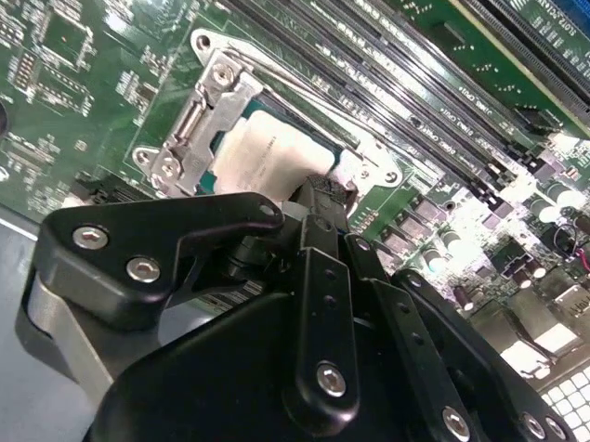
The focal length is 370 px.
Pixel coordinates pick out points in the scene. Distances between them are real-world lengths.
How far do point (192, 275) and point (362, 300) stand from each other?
46 millimetres

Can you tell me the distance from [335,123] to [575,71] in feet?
0.291

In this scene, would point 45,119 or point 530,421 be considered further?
point 45,119

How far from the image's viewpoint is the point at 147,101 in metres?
0.150

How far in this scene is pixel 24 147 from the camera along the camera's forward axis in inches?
6.33

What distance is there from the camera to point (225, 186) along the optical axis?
16.0 cm

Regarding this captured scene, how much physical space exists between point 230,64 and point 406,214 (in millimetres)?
98

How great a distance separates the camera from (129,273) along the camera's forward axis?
67 mm

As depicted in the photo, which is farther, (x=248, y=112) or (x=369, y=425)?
(x=248, y=112)

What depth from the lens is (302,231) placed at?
11.3 centimetres

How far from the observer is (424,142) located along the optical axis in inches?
6.03

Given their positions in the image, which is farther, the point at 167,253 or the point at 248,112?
the point at 248,112

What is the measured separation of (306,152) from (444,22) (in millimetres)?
65

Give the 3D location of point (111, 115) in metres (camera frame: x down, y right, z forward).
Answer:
(-0.044, -0.077, 0.153)

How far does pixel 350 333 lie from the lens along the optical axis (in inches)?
2.98

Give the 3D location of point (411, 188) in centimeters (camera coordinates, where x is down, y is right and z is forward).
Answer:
(-1.4, 5.2, 16.5)

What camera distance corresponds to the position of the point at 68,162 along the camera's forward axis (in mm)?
164

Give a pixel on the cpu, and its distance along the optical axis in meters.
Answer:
[268,156], 0.151 meters
